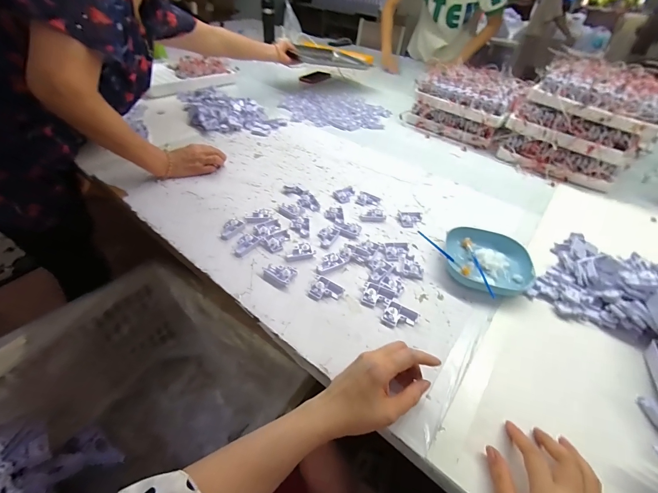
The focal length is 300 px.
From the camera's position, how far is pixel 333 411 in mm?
320

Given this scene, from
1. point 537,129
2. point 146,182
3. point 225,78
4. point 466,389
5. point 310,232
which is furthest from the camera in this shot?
point 225,78

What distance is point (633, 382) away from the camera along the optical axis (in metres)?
0.393

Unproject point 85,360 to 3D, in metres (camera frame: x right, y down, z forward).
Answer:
(-0.673, 0.316, 0.842)

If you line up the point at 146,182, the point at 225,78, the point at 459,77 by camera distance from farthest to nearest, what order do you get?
the point at 225,78, the point at 459,77, the point at 146,182

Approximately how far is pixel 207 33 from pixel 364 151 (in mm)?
568

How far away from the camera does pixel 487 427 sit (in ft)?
1.143

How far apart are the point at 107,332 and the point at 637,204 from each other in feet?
4.657

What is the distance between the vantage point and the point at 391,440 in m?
0.347

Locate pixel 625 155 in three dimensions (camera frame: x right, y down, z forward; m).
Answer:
(0.689, -0.211, 0.705)

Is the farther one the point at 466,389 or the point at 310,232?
the point at 310,232

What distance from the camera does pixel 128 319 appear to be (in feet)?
2.988

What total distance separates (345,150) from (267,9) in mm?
1290

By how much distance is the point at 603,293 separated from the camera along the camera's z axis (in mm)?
469

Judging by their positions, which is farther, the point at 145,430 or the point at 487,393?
the point at 145,430

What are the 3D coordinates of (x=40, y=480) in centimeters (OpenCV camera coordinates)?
(-65.4, 53.0, 68.8)

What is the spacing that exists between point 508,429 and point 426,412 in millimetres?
90

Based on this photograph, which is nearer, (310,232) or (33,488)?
(310,232)

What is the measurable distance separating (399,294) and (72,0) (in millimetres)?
694

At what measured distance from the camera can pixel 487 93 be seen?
34.96 inches

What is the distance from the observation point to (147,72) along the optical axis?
2.318ft

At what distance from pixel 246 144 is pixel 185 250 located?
423 millimetres

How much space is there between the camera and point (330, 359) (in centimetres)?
39.5
